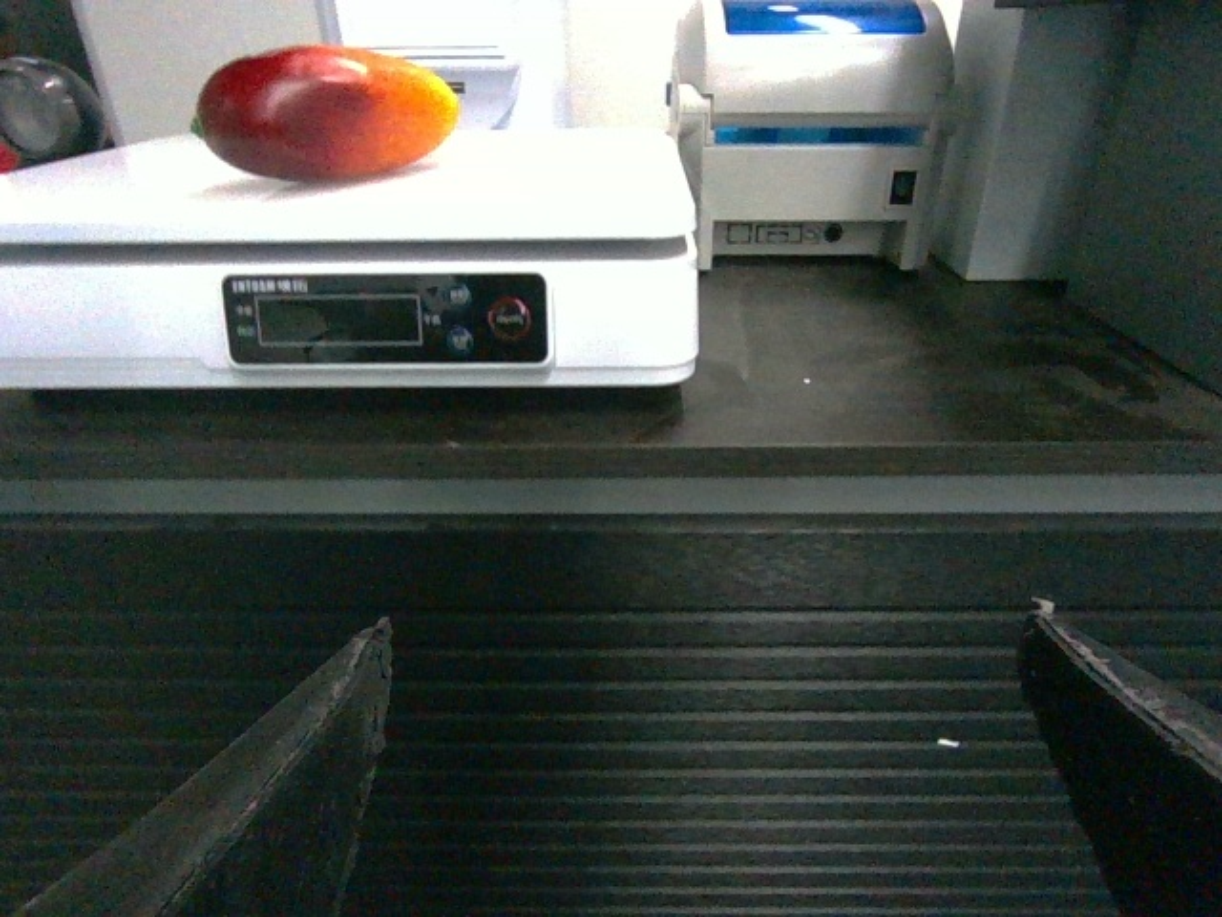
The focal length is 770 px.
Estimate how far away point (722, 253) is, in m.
0.562
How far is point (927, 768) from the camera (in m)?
0.404
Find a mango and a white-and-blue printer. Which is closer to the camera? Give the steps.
Mango: pixel (327, 113), depth ≈ 33.6 cm
White-and-blue printer: pixel (812, 134), depth ≈ 50.6 cm
Comparison: 33.6 < 50.6
Closer to the camera: mango
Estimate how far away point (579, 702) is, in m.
0.382
